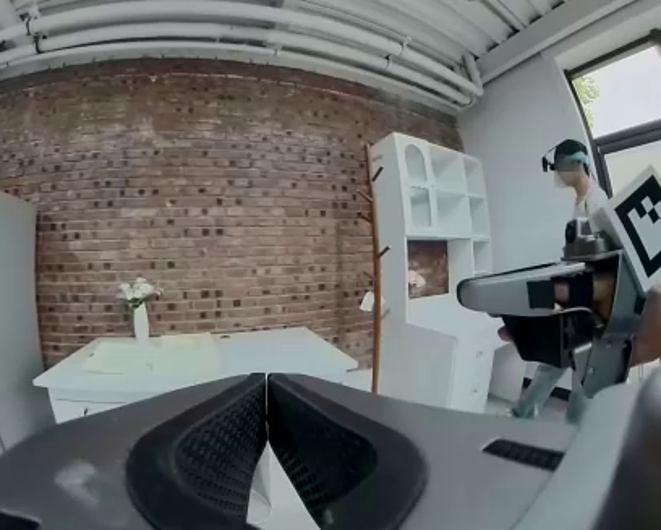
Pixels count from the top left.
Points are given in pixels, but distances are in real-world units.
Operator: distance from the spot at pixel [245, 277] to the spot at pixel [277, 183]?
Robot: About 60.2 centimetres.
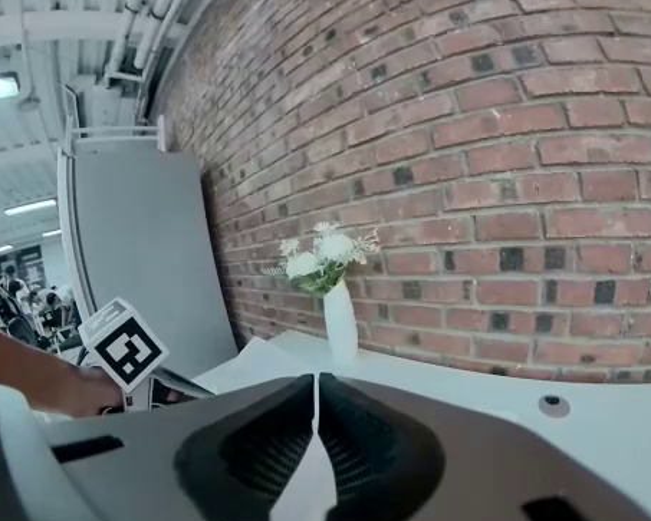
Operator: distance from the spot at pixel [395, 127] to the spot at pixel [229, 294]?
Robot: About 95.5 centimetres.
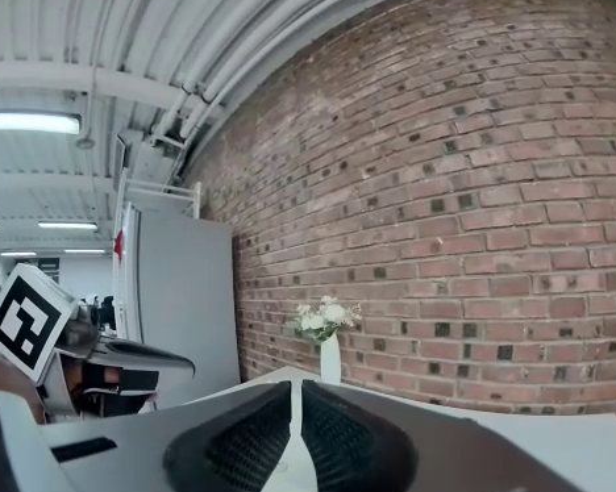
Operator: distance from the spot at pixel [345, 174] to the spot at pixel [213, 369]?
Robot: About 109.1 centimetres.
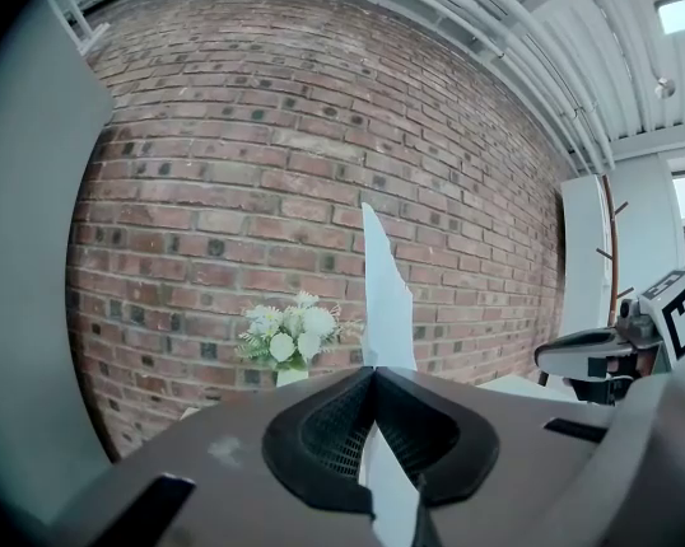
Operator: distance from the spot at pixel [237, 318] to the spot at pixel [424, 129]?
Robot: About 77.7 centimetres.
